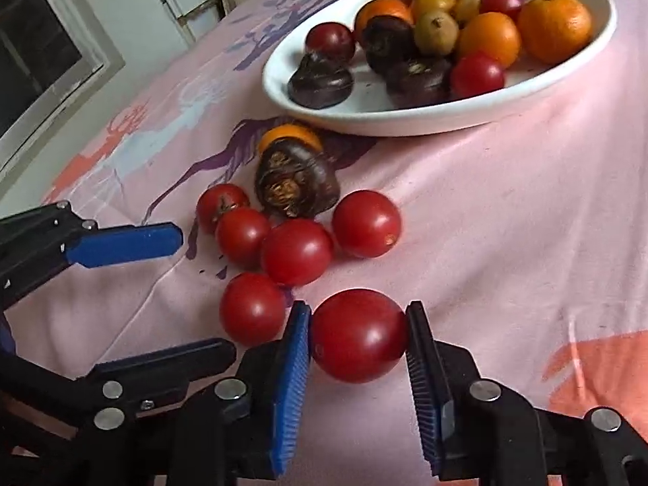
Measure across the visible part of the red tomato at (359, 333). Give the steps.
Real span ≈ 2.9 cm
Opposite edges: (357, 288), (362, 383)
Span in the image = √((362 − 357)² + (383 − 288)²) = 95 px
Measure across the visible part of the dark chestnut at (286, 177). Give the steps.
Real span ≈ 4.0 cm
Opposite edges: (255, 177), (336, 177)
Span in the image = 336 − 255 = 81 px
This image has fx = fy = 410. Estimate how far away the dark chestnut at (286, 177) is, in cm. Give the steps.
Distance = focal length × real span ÷ span in the image = 410 × 4.0 ÷ 81 = 20.2 cm
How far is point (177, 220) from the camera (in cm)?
26.1
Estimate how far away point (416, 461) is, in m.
0.110
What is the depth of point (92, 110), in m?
1.121
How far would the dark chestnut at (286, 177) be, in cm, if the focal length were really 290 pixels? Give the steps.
Distance = focal length × real span ÷ span in the image = 290 × 4.0 ÷ 81 = 14.3 cm
